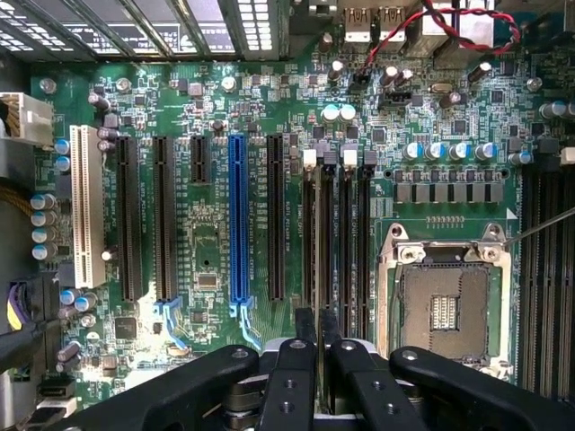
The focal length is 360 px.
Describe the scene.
A black gripper reaches in from the bottom over a green circuit board crowded with slots, capacitors and small chips. One long slot is blue, and a square metal-framed CPU socket sits at the lower right. A red and black wire runs along the top near some metal ports.
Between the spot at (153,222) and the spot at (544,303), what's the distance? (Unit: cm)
About 22.4 cm.
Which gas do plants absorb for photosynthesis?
Carbon dioxide
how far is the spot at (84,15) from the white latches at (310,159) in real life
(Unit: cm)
About 11.8 cm.
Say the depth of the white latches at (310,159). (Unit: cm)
About 18.1 cm.
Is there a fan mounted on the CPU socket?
No, there's no fan on it.
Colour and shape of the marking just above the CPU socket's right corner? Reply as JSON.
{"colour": "white", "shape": "triangle"}
